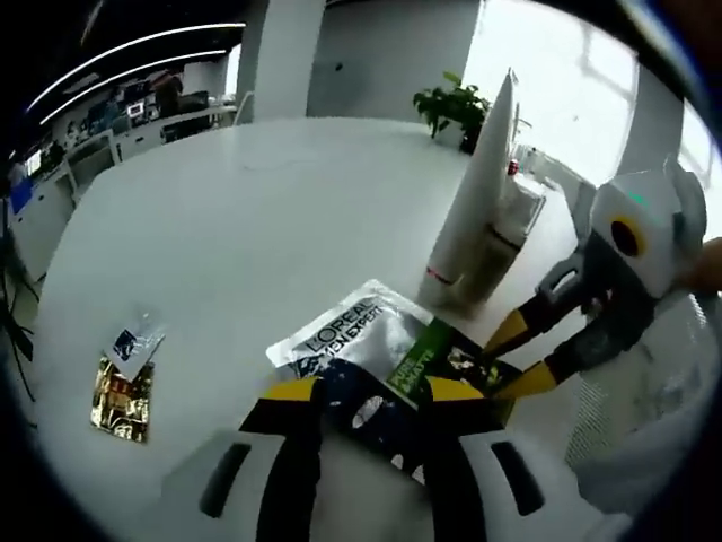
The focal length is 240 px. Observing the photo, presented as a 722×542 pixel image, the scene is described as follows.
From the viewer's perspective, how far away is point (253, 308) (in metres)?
0.166

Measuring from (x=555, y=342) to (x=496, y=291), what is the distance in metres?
0.091

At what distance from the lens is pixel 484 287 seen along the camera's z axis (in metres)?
0.170

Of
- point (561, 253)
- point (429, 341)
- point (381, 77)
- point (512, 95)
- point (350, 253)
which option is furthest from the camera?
point (381, 77)

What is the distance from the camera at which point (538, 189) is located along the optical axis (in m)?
0.132

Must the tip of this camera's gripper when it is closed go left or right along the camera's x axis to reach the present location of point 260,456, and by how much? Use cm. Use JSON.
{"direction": "left", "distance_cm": 2.7}

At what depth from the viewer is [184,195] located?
276 mm

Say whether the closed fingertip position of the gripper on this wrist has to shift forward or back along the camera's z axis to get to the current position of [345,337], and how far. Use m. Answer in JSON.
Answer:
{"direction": "forward", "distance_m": 0.035}

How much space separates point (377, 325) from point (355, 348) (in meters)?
0.026

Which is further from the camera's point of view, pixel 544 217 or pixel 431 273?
pixel 544 217

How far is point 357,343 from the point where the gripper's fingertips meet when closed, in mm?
32

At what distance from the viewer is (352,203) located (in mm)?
313

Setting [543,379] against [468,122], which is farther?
[468,122]

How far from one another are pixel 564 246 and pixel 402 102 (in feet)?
8.540

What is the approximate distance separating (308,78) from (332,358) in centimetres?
312.6

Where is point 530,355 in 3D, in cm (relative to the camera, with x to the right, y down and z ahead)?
(15.1, 7.7, 17.1)

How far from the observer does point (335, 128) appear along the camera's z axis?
0.761 metres

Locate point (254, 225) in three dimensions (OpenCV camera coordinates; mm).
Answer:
(-125, -51, 244)

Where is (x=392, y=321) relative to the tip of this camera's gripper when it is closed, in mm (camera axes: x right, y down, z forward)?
(22, -12, 53)

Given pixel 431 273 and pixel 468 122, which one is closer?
pixel 431 273

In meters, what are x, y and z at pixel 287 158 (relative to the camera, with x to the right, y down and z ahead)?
(-0.160, -0.226, 0.428)

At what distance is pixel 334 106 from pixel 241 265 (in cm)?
336.6

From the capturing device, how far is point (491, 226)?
14.7 centimetres

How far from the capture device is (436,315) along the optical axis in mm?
189

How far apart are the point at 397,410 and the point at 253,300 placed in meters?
0.131

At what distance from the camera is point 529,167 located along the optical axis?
108.1cm

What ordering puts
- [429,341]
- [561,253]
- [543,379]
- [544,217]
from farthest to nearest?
[544,217], [561,253], [429,341], [543,379]
